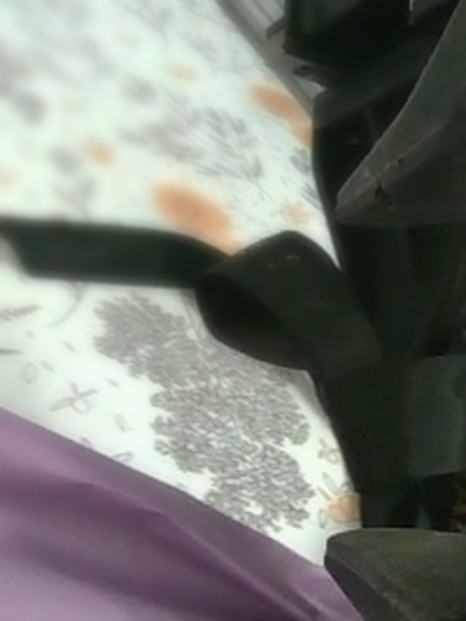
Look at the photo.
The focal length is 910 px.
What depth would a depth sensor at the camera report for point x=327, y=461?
Maybe 34.7 cm.
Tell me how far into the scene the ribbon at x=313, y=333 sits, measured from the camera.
I'd say 20.7 cm.
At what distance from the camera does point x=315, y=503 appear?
It's 32.6 cm away.
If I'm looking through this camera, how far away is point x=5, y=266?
It's about 35.6 cm away.
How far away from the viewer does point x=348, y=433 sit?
The camera is 19.5 cm from point x=348, y=433.
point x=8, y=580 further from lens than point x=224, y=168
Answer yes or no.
no
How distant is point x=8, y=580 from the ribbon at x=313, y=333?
Approximately 8.9 cm.
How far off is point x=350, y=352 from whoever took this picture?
The depth is 21.1 cm.
